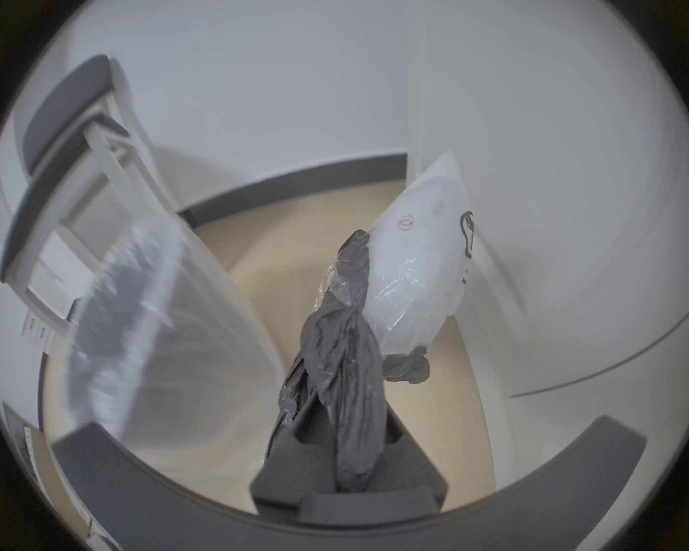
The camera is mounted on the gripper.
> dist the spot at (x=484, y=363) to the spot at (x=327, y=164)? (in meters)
Best guess: 0.593m.
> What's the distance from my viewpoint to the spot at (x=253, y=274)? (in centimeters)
Roughly 40.8cm.
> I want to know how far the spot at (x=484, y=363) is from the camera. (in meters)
0.188m or so.
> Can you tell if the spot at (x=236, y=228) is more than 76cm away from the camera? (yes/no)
No
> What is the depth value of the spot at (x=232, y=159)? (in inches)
Looks like 17.7in.
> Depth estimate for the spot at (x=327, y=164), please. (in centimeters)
Close to 50.4cm.
